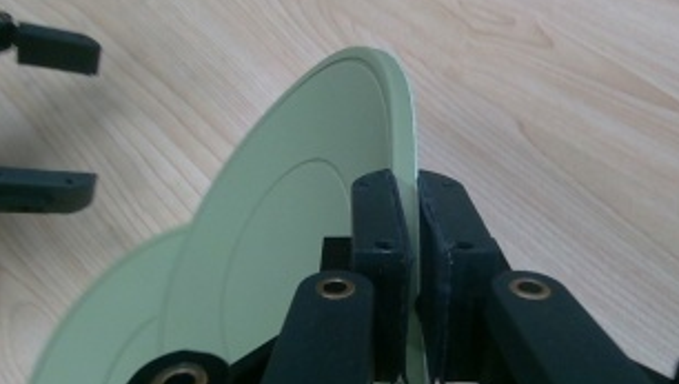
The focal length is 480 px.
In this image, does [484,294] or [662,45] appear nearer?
[484,294]

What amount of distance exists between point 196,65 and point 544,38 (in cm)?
20.4

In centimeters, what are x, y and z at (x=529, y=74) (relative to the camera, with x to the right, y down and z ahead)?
(9.7, -6.0, 24.0)

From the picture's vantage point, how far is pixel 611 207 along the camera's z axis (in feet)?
0.655

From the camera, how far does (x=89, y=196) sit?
8.86 inches

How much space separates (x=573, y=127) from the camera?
0.723ft

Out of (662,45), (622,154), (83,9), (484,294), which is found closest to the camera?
(484,294)

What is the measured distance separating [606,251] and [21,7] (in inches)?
17.10

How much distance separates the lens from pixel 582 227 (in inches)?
7.83

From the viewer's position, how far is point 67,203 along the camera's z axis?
22.2cm

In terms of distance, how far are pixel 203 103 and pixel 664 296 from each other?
0.248 meters

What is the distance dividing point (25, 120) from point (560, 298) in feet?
1.131

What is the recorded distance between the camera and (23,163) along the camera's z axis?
0.298m

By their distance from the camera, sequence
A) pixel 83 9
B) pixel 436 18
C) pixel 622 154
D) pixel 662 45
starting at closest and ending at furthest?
pixel 622 154 → pixel 662 45 → pixel 436 18 → pixel 83 9

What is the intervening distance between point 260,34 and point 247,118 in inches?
2.54

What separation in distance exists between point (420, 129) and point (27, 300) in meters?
0.216

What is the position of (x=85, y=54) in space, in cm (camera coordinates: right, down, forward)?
(-14.4, -7.8, 27.7)

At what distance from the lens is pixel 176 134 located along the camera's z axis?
278 millimetres

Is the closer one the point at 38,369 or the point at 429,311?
the point at 429,311

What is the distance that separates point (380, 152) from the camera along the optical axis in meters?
0.154

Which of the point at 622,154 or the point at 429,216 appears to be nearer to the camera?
the point at 429,216

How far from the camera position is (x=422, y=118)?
243 mm

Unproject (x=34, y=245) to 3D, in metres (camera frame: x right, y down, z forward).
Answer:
(-0.164, 0.029, 0.266)
